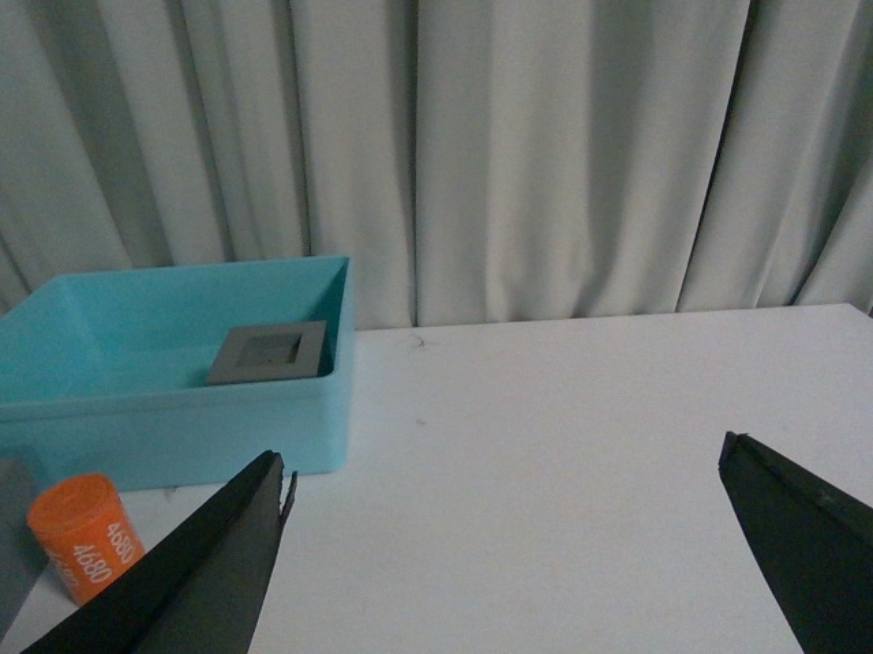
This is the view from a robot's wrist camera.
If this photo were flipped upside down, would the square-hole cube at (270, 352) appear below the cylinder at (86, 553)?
yes
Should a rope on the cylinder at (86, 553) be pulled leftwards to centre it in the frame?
no
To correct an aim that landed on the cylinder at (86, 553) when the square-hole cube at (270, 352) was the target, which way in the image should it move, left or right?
right
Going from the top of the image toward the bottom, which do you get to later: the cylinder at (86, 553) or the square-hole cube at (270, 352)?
the cylinder
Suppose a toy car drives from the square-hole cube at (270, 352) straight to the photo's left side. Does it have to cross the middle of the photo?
no
